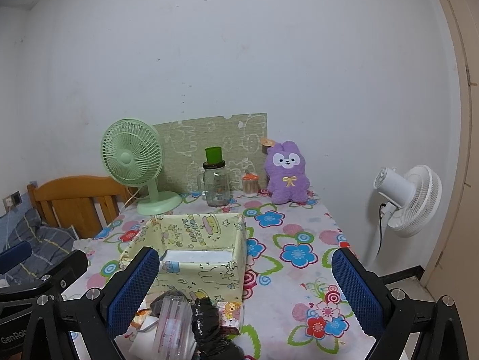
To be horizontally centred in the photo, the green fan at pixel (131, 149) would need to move right.
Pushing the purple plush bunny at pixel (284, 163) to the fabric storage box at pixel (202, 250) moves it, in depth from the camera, closer
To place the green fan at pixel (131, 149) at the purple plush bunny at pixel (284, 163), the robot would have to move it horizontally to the right in the image.
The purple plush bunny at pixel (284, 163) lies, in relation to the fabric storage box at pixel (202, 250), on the right side of it in the image.
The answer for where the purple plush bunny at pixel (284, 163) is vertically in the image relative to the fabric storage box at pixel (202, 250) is up.
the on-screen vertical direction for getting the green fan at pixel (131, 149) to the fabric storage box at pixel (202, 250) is down
